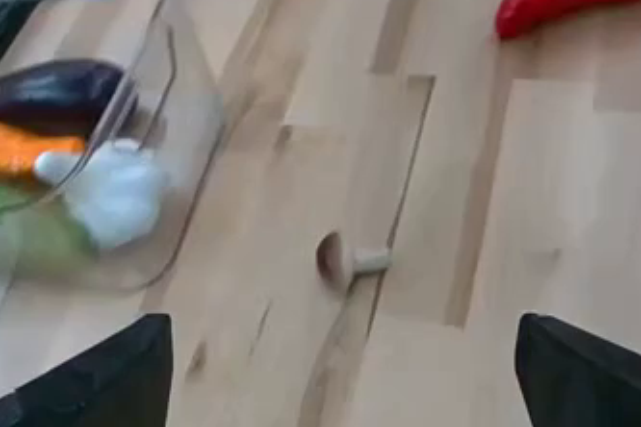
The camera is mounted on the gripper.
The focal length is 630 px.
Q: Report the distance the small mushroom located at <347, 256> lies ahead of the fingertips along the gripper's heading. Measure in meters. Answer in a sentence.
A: For the fingertips to be even with the small mushroom located at <347, 256>, the arm must advance 0.183 meters.
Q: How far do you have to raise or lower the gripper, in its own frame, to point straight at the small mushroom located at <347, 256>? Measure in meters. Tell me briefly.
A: It's 0.059 meters down.
